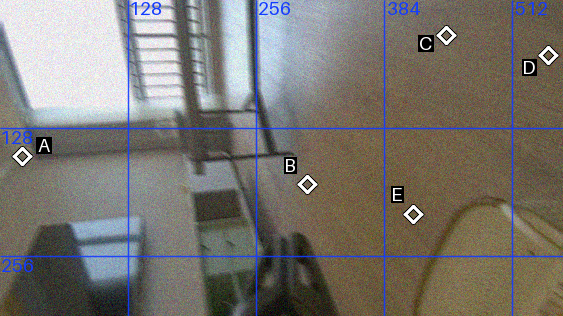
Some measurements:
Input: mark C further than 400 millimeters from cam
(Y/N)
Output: Y.
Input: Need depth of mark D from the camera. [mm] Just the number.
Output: 468
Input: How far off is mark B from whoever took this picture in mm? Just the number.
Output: 1586
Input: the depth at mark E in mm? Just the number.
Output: 789
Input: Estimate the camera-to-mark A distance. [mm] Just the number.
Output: 3329
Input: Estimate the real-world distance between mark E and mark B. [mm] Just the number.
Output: 820
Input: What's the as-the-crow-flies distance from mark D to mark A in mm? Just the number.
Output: 4128
